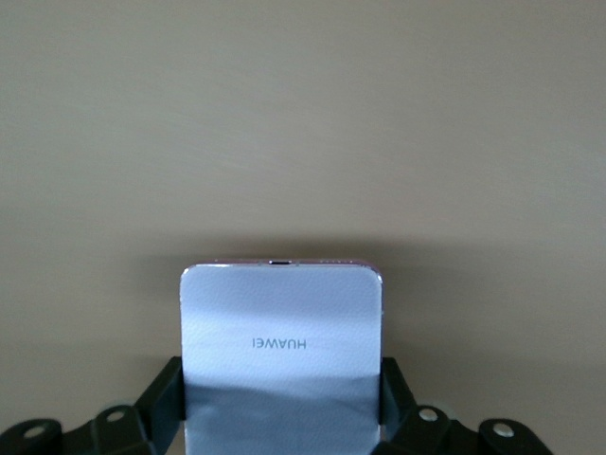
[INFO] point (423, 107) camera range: 17 centimetres
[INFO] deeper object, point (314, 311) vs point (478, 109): point (478, 109)
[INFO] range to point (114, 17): 16 centimetres
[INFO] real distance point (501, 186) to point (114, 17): 19 centimetres
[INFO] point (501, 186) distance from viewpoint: 18 centimetres
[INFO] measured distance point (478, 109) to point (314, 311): 12 centimetres
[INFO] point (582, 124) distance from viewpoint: 17 centimetres
